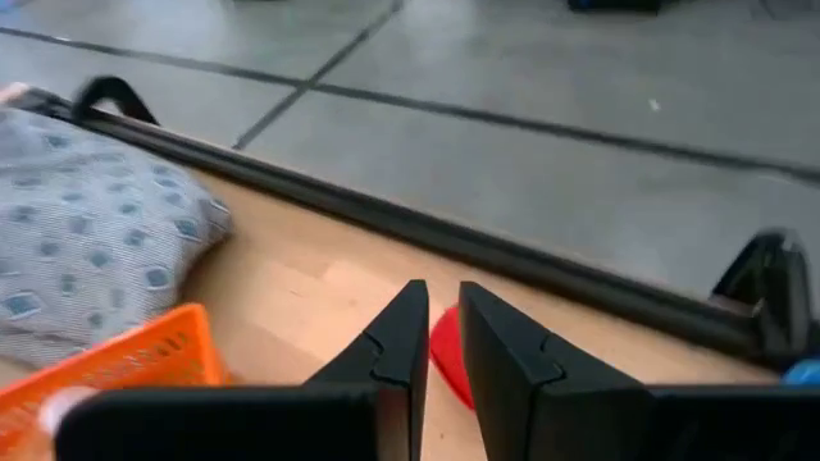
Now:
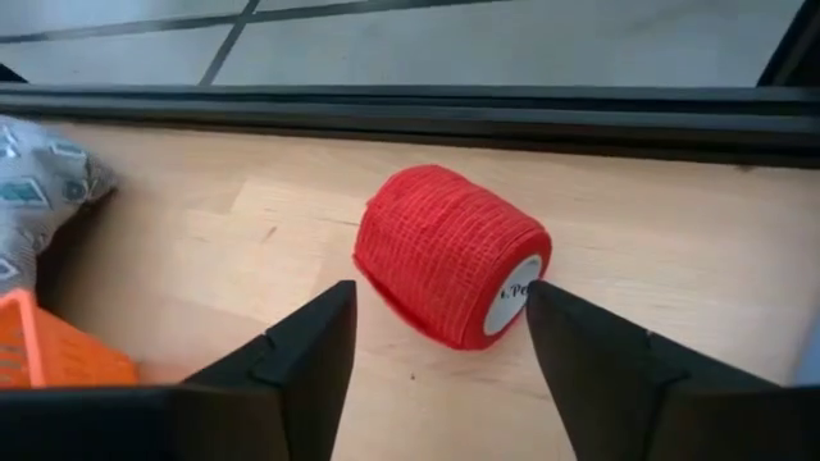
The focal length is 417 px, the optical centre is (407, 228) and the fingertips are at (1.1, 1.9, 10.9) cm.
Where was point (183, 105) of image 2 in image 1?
[290, 185]
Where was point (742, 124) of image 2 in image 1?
[693, 317]
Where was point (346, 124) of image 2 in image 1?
[418, 237]
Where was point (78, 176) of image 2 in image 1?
[220, 224]
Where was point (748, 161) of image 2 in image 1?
[695, 341]
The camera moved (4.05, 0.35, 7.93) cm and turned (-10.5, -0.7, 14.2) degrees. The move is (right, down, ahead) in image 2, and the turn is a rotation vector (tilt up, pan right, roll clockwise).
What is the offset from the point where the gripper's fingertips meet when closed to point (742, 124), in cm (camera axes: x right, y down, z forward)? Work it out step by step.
Same point in image 1: (693, 317)
Lens distortion: small
Without the rotation = (693, 317) rotated by (10.5, 0.7, -14.2) degrees = (702, 167)
Parallax in y = 167 - 124 = 43 px
Pixels from centre = 167 - 228 = -61 px
Depth = (focal length * move down - pixels from centre * move ahead) / parallax = (417 * 0.35 - (-61) * 7.93) / 43 = (145.95 - (-483.73)) / 43 = 629.68 / 43 = 14.6 cm
Right of the camera ~ 11.9 cm
Down from the camera ~ -3.7 cm
From the fingertips = (right, down, depth) - fingertips = (11.9, -3.7, 14.6) - (1.1, 1.9, 10.9) = (10.8, -5.6, 3.7) cm
Would the fingertips close on that exact spot? no
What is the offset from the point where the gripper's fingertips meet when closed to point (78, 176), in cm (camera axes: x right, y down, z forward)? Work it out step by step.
Same point in image 1: (220, 224)
Lens distortion: small
Without the rotation = (220, 224) rotated by (10.5, 0.7, -14.2) degrees = (220, 194)
Parallax in x = 220 - 78 = 142 px
Pixels from centre = 220 - 407 = -187 px
Depth = (focal length * move right - pixels from centre * move ahead) / parallax = (417 * 4.05 - (-187) * 7.93) / 142 = (1688.85 - (-1482.91)) / 142 = 3171.76 / 142 = 22.3 cm
Right of the camera ~ -17.8 cm
Down from the camera ~ -2.8 cm
From the fingertips = (right, down, depth) - fingertips = (-17.8, -2.8, 22.3) - (1.1, 1.9, 10.9) = (-18.9, -4.7, 11.4) cm
Would the fingertips close on that exact spot? no
